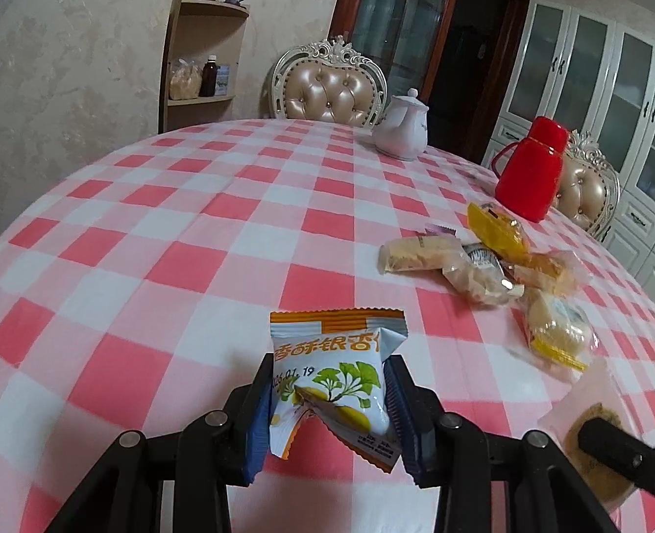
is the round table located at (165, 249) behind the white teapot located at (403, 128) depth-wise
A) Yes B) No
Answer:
B
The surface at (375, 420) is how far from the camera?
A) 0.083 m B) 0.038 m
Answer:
A
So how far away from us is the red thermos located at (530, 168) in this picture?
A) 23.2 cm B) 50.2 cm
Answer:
B
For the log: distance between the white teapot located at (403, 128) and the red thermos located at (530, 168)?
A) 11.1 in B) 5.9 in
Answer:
A
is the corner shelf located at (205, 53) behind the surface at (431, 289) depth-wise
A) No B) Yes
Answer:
B
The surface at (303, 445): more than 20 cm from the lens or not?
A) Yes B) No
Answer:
B
